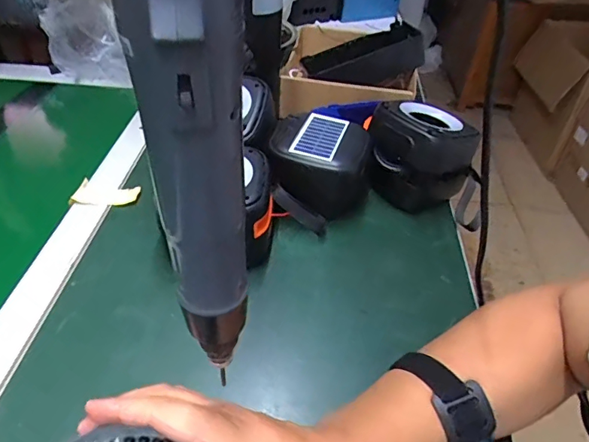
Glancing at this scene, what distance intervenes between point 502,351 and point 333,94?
447 millimetres

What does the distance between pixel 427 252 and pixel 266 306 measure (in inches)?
7.41

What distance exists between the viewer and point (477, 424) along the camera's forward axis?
308 millimetres

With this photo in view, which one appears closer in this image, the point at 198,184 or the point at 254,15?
the point at 198,184

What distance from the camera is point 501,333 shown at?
1.092 ft

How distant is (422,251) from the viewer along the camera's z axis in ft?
1.69

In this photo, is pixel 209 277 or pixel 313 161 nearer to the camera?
pixel 209 277

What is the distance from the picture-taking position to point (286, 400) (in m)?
0.38

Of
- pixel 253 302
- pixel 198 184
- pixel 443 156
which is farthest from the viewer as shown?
pixel 443 156

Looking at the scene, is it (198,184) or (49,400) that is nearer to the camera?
(198,184)

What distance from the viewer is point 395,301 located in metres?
0.46

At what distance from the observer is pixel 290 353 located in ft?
1.36

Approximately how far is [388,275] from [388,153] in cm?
13.8

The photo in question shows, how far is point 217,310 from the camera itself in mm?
211

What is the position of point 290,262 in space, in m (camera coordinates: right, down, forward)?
(-0.005, 0.043, 0.487)

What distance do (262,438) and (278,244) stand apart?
252 millimetres

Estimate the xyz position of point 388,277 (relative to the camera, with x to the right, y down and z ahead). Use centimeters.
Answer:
(9.6, 5.8, 48.5)

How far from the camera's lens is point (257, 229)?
1.473 feet

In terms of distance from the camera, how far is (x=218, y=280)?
20.5 cm

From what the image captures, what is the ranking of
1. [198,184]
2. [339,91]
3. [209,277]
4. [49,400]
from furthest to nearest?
1. [339,91]
2. [49,400]
3. [209,277]
4. [198,184]

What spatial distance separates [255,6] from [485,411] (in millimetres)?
461

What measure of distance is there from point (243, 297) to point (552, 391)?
245 mm

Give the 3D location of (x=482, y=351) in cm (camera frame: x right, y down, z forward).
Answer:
(13.1, 9.0, 32.8)
